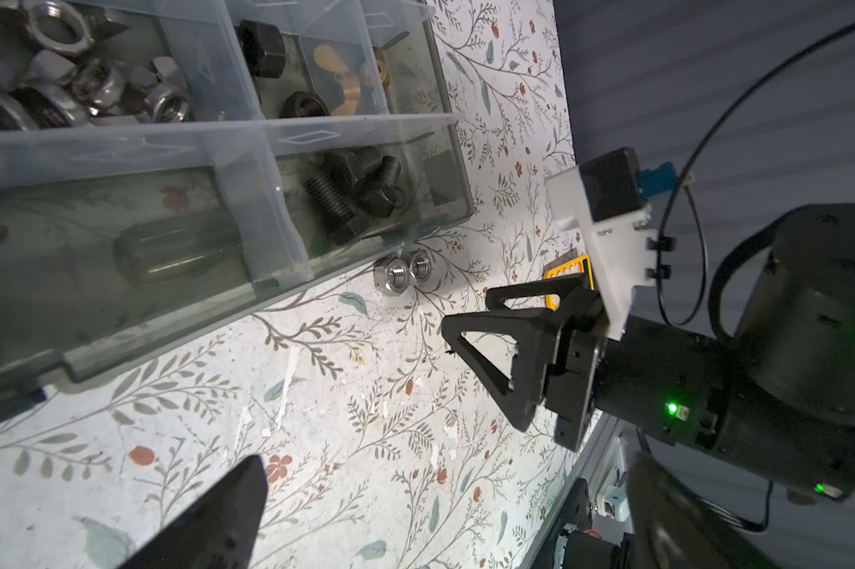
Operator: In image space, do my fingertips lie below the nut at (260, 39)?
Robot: Yes.
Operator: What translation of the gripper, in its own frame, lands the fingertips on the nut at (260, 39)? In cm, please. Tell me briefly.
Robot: Shift 9.0 cm left, 10.1 cm up and 14.8 cm forward.
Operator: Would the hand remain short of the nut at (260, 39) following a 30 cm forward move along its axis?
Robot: No
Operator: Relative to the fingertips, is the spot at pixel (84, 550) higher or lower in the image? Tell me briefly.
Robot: The spot at pixel (84, 550) is lower in the image.
